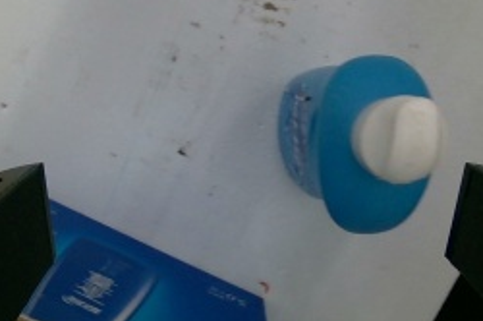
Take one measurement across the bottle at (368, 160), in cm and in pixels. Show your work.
Actual size ≈ 7.6 cm
Opposite edges: (343, 67), (387, 230)
Size in pixels = sqrt((387 - 343)^2 + (230 - 67)^2) = 169 px
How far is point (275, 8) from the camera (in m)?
0.33
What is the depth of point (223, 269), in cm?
36.2
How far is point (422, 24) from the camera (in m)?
0.33
